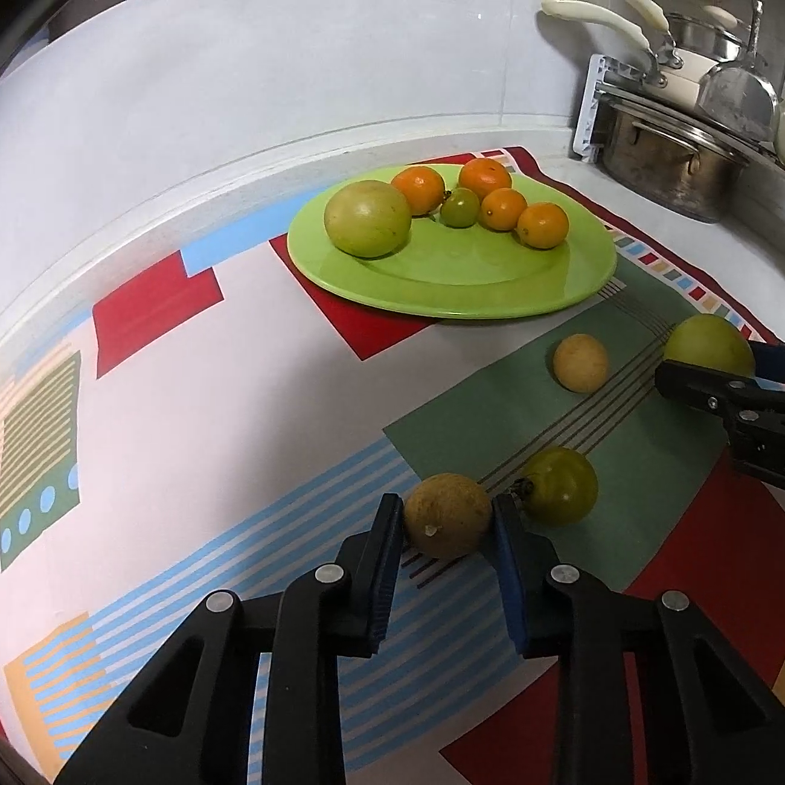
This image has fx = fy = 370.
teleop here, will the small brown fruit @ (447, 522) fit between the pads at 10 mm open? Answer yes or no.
No

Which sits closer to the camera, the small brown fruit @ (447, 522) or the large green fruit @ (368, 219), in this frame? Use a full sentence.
Weighing the small brown fruit @ (447, 522) against the large green fruit @ (368, 219) for camera distance, the nearer is the small brown fruit.

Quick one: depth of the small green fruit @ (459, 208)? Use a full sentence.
The depth of the small green fruit @ (459, 208) is 22.4 cm.

